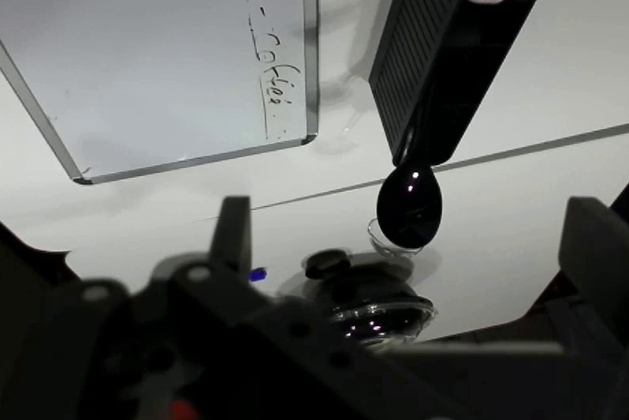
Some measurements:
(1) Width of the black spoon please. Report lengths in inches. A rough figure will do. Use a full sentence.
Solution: To fit around the black spoon, the fingers should spread 2 in.
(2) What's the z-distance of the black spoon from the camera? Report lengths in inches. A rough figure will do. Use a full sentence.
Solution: The camera sees the black spoon at a depth of 18 in.
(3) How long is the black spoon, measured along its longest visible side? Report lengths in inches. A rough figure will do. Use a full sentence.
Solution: At full length, the black spoon measures close to 3 in.
